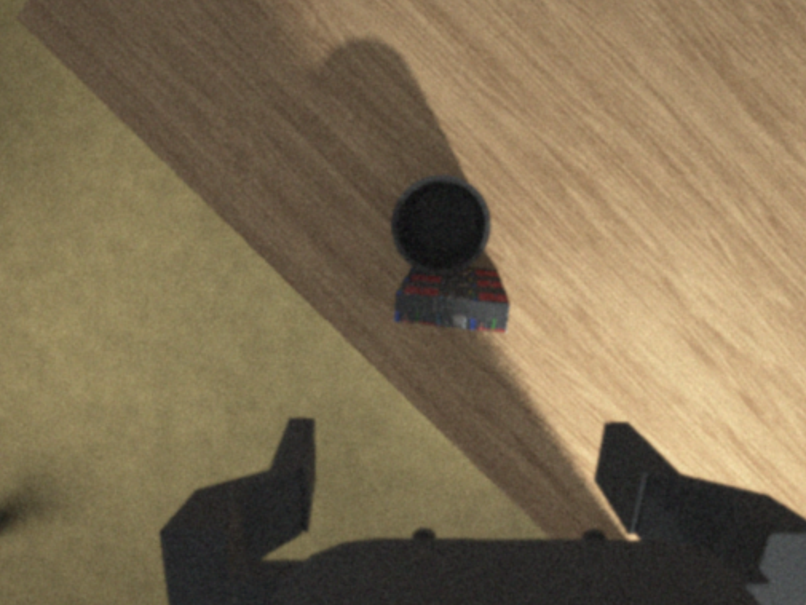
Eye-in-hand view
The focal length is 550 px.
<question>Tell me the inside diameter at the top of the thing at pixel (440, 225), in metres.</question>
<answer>0.070</answer>
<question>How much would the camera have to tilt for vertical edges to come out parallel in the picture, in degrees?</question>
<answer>76</answer>
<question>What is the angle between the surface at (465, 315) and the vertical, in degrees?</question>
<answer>90</answer>
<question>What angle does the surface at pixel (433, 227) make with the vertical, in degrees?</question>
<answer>90</answer>
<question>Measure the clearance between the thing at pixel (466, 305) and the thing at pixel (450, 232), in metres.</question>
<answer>0.006</answer>
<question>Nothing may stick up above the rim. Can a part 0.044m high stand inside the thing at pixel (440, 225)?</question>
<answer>Yes</answer>
